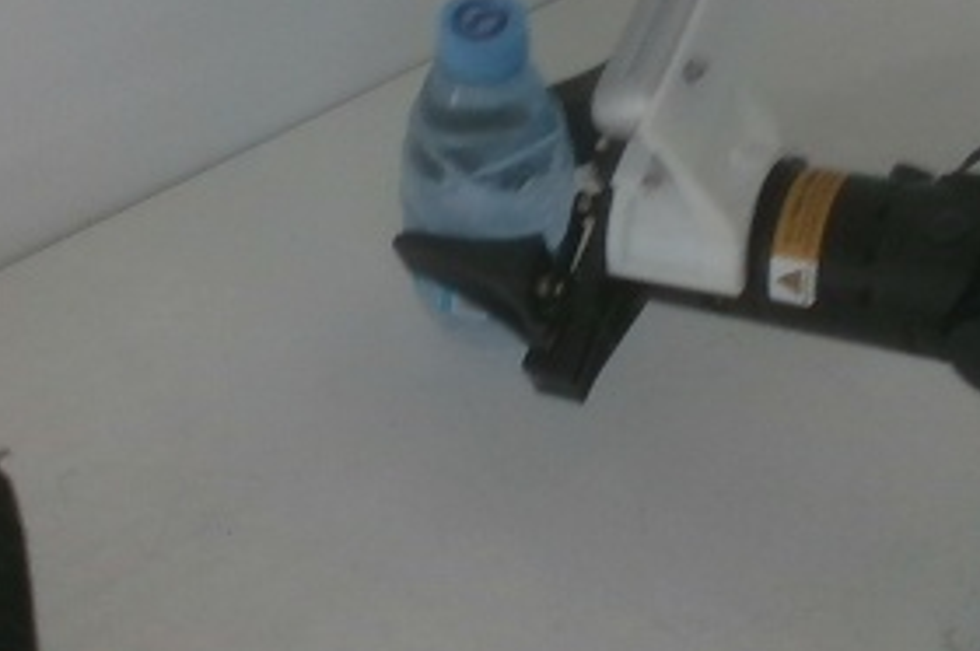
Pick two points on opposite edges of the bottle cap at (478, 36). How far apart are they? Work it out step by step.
Real size ≈ 3.0 cm
Edges: (439, 36), (526, 36)
Apparent size = 526 − 439 = 87 px
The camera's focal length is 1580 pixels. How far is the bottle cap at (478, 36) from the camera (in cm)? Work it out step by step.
Depth = focal length × real size ÷ apparent size = 1580 × 3.0 ÷ 87 = 54.5 cm
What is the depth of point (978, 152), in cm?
70.3
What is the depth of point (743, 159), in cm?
52.0
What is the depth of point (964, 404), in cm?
62.5
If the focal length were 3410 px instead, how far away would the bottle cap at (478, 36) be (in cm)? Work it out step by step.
Depth = focal length × real size ÷ apparent size = 3410 × 3.0 ÷ 87 = 117.6 cm
